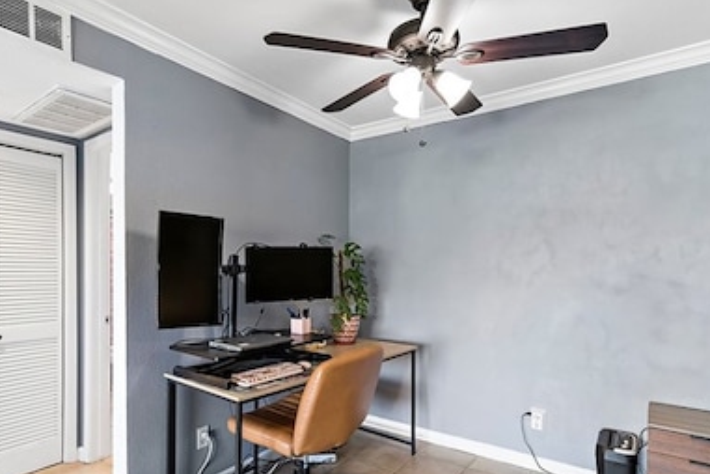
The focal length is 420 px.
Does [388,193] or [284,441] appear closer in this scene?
[284,441]

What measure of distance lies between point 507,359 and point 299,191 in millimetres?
1905

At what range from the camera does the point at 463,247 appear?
317cm

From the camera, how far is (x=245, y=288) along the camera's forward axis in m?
2.66

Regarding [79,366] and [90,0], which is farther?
[79,366]

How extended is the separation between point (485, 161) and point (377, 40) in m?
1.23

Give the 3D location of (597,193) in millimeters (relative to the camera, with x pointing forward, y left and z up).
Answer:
(2720, -1474, 249)

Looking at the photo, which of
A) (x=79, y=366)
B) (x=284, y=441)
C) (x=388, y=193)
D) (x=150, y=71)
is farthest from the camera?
(x=388, y=193)

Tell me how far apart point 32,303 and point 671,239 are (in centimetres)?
388

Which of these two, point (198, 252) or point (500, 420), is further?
point (500, 420)

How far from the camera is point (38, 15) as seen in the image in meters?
1.78

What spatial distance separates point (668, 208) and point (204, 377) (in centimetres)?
268

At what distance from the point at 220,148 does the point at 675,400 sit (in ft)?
9.75

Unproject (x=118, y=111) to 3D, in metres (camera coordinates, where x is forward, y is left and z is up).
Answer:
(2.09, 1.18, 0.61)

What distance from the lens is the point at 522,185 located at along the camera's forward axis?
297cm

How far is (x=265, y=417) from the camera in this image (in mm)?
2179

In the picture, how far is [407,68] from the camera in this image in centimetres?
186

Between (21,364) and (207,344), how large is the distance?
1.38 metres

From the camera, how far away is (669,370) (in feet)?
7.96

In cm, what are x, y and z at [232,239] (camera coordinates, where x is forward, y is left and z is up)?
(261, 78, -3)

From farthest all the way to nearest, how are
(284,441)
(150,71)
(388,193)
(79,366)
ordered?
(388,193) → (79,366) → (150,71) → (284,441)

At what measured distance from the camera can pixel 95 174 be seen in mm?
2824

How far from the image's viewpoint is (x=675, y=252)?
2.48 m
